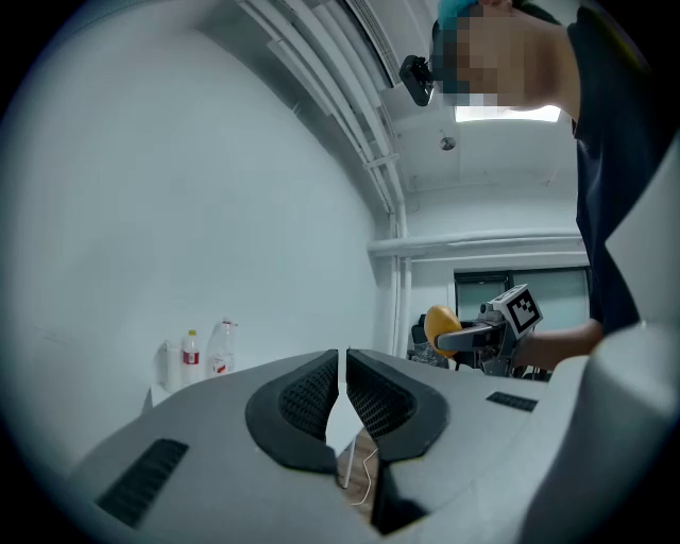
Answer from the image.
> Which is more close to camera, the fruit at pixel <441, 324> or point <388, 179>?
The fruit at pixel <441, 324> is closest.
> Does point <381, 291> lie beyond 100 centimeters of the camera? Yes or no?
Yes
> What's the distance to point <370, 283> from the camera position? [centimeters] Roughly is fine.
Depth: 228 centimeters.
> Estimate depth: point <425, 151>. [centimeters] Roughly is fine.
193 centimeters.
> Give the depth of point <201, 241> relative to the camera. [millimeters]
578 millimeters, roughly.
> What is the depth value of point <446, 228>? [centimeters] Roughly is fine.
Approximately 212 centimeters.
